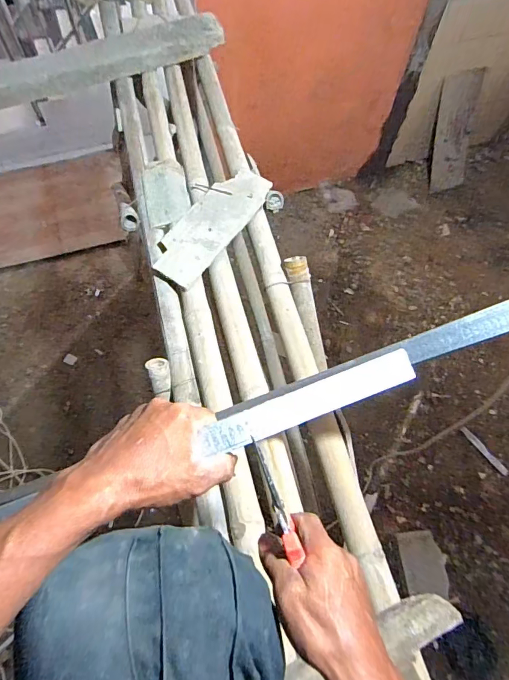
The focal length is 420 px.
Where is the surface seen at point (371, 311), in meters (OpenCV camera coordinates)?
(0.792, -0.189, 2.814)

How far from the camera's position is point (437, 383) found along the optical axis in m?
2.63

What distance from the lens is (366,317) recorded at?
2792 mm

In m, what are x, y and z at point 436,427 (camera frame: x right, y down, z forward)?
(1.079, 0.521, 2.476)

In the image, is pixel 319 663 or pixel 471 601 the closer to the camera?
pixel 319 663

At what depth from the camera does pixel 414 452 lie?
2370 mm

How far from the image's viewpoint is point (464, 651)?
199.3 cm

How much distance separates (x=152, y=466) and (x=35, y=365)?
2.57 meters

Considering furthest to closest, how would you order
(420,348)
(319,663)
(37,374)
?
1. (37,374)
2. (420,348)
3. (319,663)

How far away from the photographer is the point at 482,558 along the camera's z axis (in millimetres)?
2200

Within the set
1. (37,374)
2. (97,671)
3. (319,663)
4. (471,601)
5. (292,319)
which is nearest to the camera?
(97,671)

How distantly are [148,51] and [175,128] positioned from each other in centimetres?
26.7

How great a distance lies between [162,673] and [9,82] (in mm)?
1435

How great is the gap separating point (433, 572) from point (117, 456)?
228.7 cm

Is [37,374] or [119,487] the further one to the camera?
[37,374]

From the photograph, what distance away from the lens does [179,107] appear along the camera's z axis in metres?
1.20

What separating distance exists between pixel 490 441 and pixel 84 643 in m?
2.65

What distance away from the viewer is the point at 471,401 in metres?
2.52

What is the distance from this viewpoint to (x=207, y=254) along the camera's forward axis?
0.94 metres

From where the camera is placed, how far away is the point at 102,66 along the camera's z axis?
115.9 cm

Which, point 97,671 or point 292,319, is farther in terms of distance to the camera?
point 292,319

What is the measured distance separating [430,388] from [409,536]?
90.8 cm

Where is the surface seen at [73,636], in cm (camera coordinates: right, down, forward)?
(-11.4, 18.7, 26.3)
